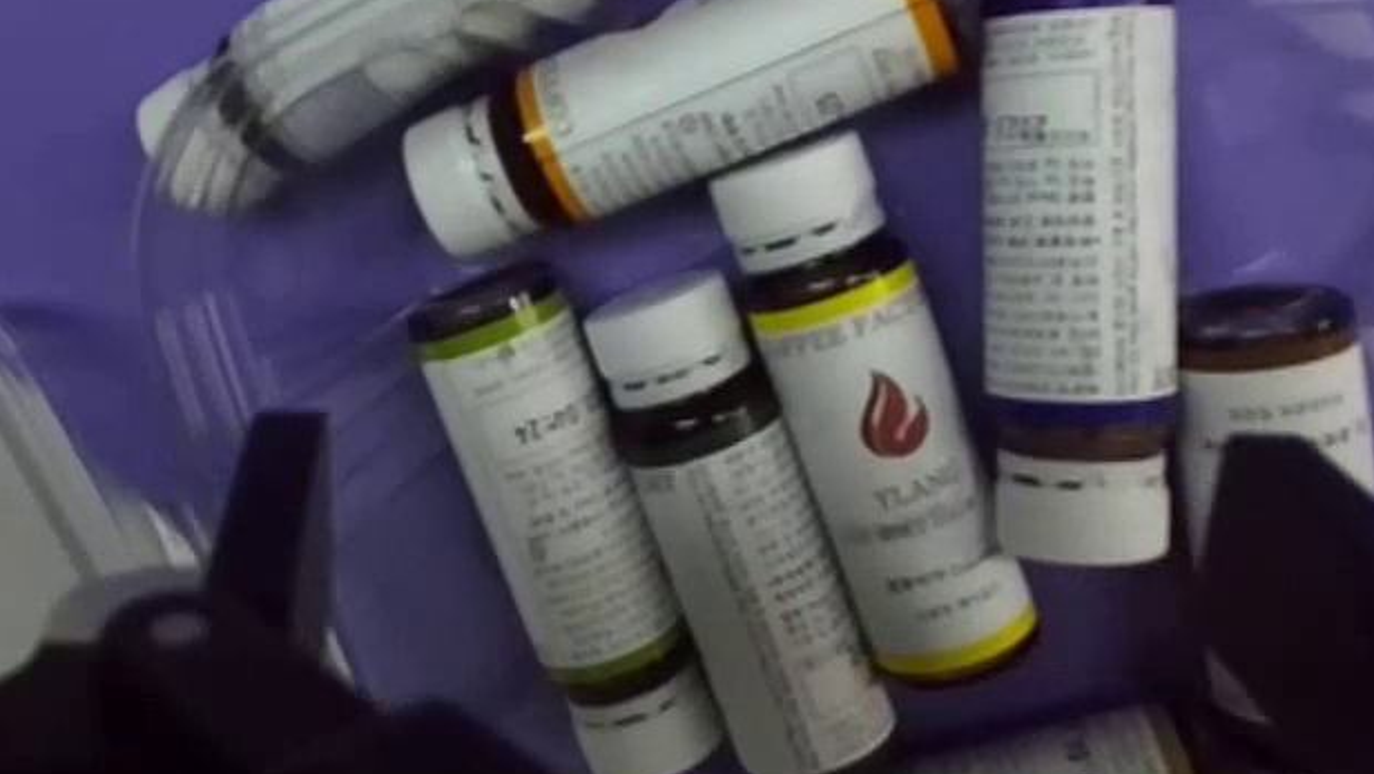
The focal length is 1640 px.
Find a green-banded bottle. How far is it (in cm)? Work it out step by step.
Position in the image: (556, 487)
Edge pixels: (496, 557), (637, 507)
Apparent span = sqrt((637 - 496)**2 + (557 - 507)**2) = 150 px
Actual span ~ 2.2 cm
Distance = focal length * actual span / apparent span = 1640 * 2.2 / 150 = 24.1 cm
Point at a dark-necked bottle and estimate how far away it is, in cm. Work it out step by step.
Position in the image: (763, 578)
Edge pixels: (665, 572), (814, 513)
Apparent span = sqrt((814 - 665)**2 + (572 - 513)**2) = 160 px
Actual span ~ 2.3 cm
Distance = focal length * actual span / apparent span = 1640 * 2.3 / 160 = 23.6 cm
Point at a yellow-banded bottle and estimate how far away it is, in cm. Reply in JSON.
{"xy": [875, 447], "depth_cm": 22.4}
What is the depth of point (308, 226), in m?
0.257
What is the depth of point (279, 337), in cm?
26.4
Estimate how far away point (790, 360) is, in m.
0.226
